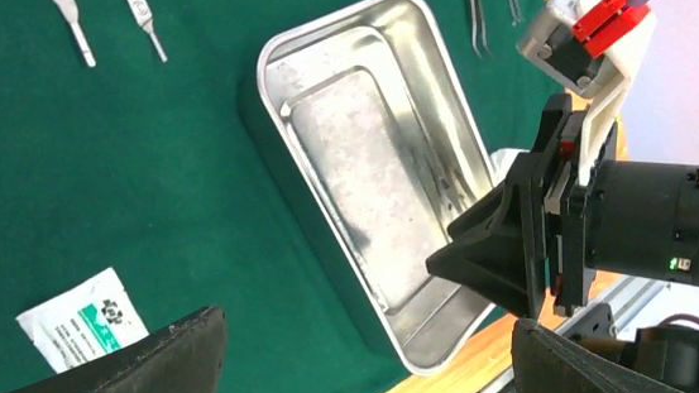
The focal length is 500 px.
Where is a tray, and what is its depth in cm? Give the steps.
Location: (362, 100)
Opposite edges: (319, 19), (454, 353)
Apparent span = √((454 - 319)² + (353 - 19)²) = 360 px
Real span ≈ 23.8 cm
Distance from the camera = focal length × real span / apparent span = 500 × 23.8 / 360 = 33.1 cm
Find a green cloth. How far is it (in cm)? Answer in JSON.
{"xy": [123, 163], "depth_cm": 25.9}
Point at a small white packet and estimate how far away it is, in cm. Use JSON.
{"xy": [91, 320], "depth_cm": 24.5}
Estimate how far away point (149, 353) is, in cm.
10.3
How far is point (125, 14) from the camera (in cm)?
26.0
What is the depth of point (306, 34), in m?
0.289
